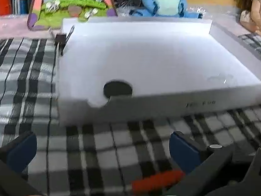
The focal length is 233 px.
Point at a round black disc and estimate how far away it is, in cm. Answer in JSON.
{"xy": [118, 89], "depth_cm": 26.7}
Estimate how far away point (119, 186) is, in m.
0.172
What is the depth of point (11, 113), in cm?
23.2
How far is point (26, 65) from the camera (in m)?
0.308
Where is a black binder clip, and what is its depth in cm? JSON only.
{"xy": [61, 37], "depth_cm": 31.8}
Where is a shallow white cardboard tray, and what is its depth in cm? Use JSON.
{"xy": [184, 104], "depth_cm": 22.8}
